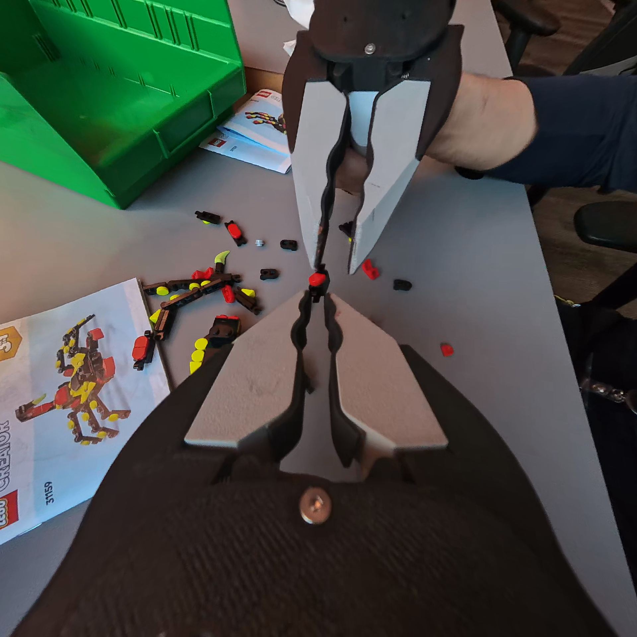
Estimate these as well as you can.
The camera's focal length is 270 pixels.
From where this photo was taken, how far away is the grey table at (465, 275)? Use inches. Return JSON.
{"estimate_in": 9.4}
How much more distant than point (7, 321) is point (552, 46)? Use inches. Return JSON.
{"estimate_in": 85.0}
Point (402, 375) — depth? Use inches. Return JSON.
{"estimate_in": 3.2}
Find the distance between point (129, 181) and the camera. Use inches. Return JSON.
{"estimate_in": 8.7}
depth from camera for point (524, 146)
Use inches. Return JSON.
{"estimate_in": 10.2}
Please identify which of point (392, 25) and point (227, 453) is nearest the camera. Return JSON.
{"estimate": "point (227, 453)"}
